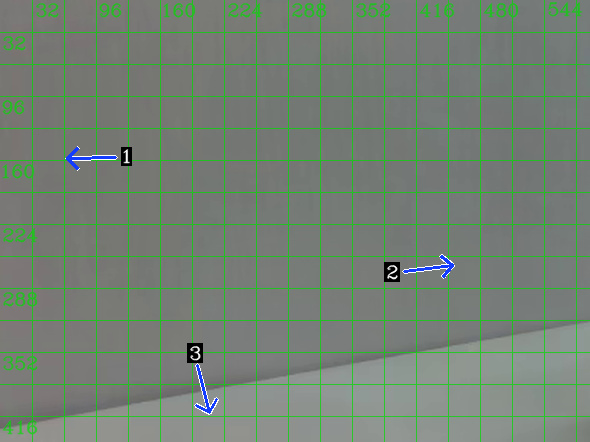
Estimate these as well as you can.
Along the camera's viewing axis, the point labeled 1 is 16.0 in out.
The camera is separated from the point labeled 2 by 18.4 in.
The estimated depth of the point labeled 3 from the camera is 16.3 in.
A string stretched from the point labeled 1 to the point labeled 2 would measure 7.8 in.
